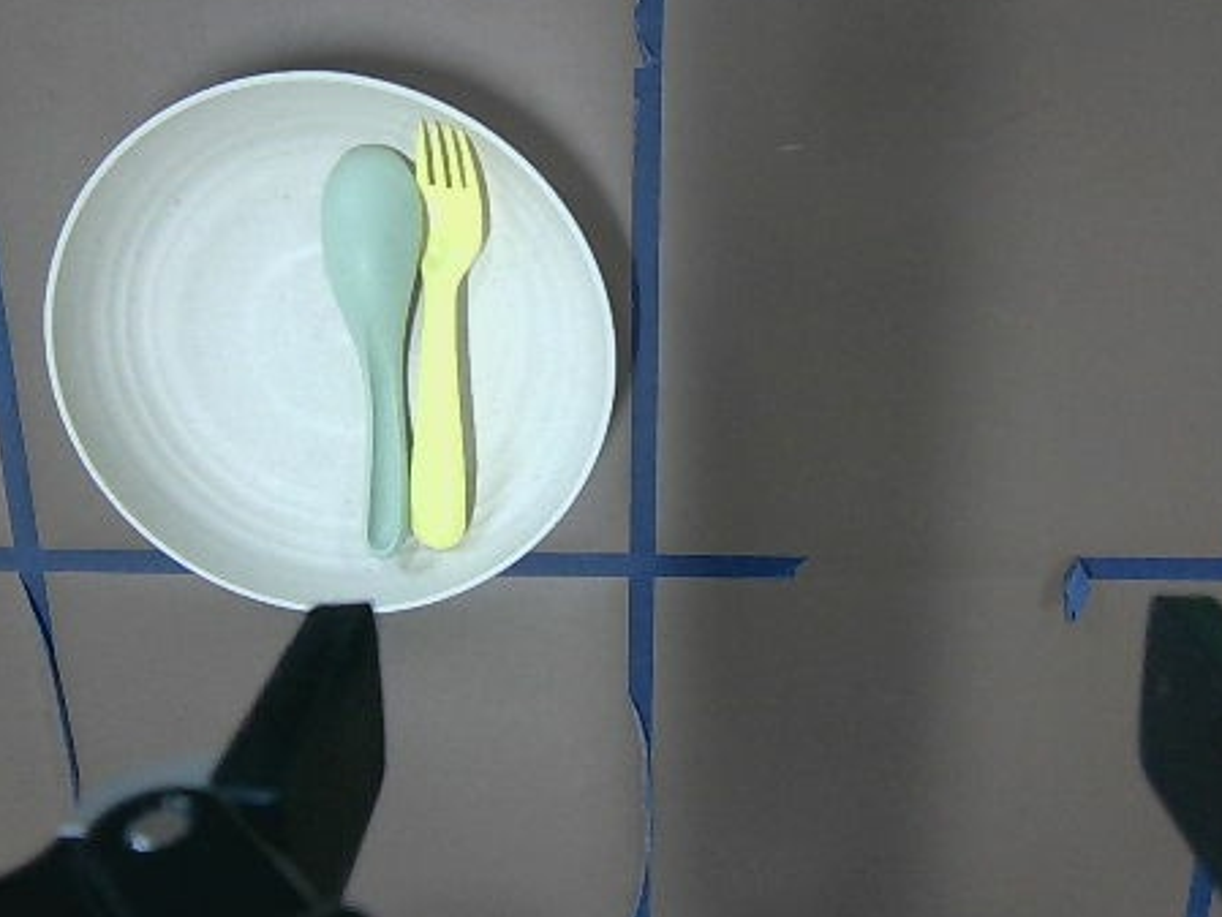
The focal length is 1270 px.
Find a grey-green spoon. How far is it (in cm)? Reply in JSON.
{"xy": [368, 219], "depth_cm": 44.2}
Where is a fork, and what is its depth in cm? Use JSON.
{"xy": [447, 178], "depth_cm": 44.4}
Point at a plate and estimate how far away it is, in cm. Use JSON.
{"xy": [200, 355], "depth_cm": 47.4}
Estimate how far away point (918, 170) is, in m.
0.452
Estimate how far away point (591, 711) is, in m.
0.517
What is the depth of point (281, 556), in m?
0.483
